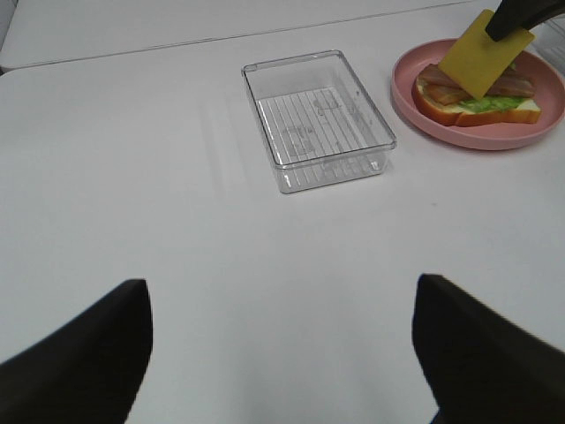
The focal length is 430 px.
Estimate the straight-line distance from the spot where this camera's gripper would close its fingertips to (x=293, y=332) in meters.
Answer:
0.266

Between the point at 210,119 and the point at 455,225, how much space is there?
0.321m

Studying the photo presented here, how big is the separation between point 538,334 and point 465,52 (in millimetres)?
311

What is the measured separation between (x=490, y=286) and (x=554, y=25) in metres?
0.424

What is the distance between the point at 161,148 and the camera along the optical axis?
530 millimetres

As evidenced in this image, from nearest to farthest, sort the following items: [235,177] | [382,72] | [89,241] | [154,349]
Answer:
[154,349]
[89,241]
[235,177]
[382,72]

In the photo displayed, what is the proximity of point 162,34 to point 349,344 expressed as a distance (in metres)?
0.570

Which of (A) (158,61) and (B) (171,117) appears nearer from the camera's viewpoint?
(B) (171,117)

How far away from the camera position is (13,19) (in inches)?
29.55

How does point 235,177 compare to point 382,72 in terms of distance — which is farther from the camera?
point 382,72

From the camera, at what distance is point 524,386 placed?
0.236 ft

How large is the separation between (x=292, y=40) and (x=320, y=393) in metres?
0.528

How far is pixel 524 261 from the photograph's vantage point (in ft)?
1.358

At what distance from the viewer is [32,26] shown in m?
0.733

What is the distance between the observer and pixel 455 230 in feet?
1.442

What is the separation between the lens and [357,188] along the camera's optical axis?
481 mm

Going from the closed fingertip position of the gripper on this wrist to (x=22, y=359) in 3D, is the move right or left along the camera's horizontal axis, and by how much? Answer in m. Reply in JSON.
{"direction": "left", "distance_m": 0.046}

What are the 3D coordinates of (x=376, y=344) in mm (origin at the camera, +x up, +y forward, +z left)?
(-125, 363, -79)

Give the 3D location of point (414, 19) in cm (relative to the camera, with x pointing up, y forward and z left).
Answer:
(28.3, 71.8, -21.8)

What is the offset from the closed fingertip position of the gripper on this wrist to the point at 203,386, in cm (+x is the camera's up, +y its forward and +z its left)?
(-12.0, 22.4, 6.1)

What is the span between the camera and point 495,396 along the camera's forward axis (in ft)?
0.267

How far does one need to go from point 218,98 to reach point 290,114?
0.104 meters

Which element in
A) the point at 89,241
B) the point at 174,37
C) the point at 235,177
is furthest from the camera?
the point at 174,37

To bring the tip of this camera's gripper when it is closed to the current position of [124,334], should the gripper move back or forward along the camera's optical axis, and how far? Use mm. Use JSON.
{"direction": "back", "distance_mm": 20}

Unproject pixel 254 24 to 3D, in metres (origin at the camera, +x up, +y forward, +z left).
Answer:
(0.279, 0.725, 0.044)

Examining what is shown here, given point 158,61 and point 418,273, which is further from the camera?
point 158,61

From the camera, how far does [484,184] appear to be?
0.480m
